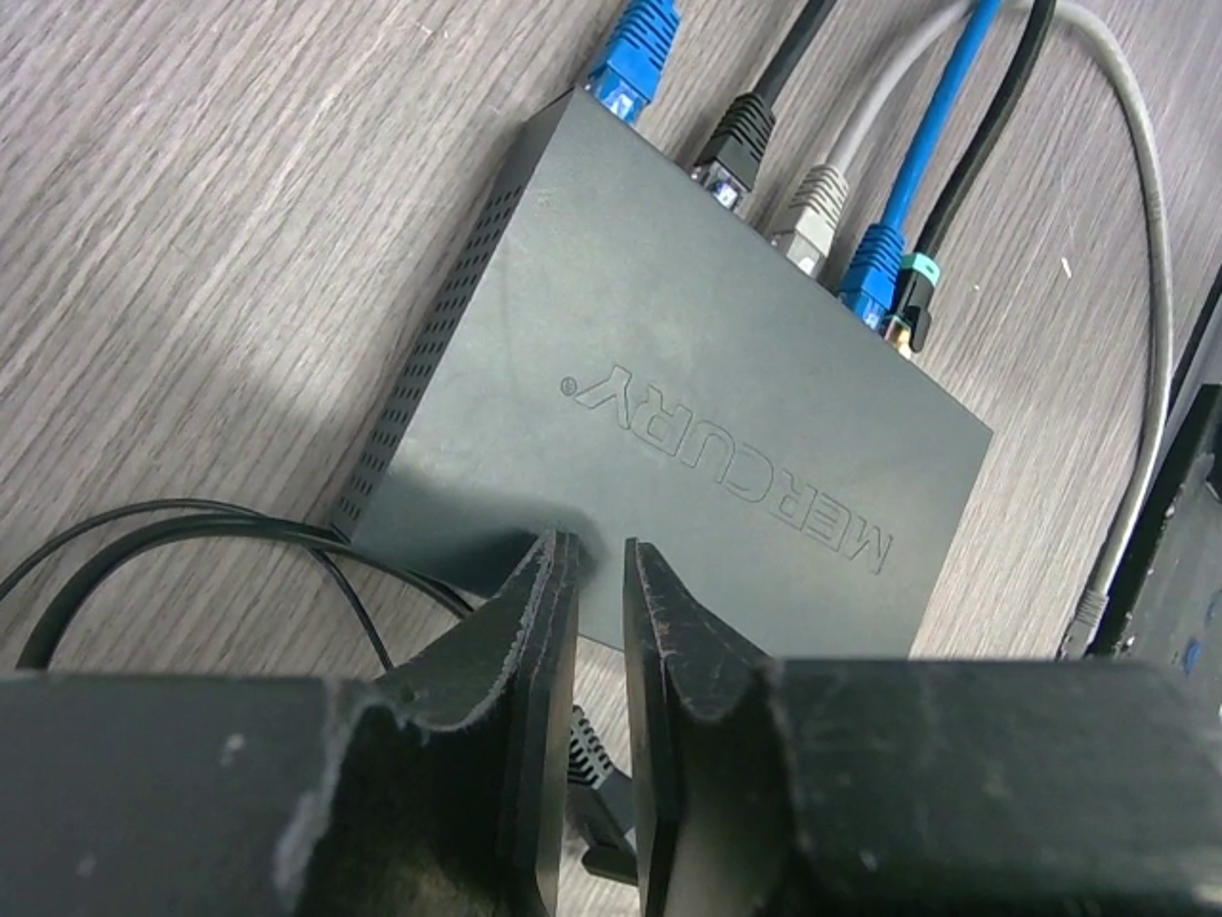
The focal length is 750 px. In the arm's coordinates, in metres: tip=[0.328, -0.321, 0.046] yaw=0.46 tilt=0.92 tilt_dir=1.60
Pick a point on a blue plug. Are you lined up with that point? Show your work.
Blue plug: pixel (638, 52)
Spot straight below the gripper: (576, 547)
Error right in the picture ≈ 0.017 m
Error up in the picture ≈ 0.106 m
Picture right, in the arm's axes = (cos(yaw), sin(yaw)) = (cos(0.46), sin(0.46)) = (0.896, 0.444)
Picture up, in the arm's axes = (-sin(yaw), cos(yaw)) = (-0.444, 0.896)
Move = error right × picture right + error up × picture up = 0.017 × (0.896, 0.444) + 0.106 × (-0.444, 0.896) = (-0.032, 0.103) m
Target = tip + move = (0.328, -0.321) + (-0.032, 0.103) = (0.296, -0.218) m
Distance to move = √((-0.032)² + 0.103²) = 0.108 m
Lined up (within 0.02 m)? 0.108 ≥ 0.02, so no
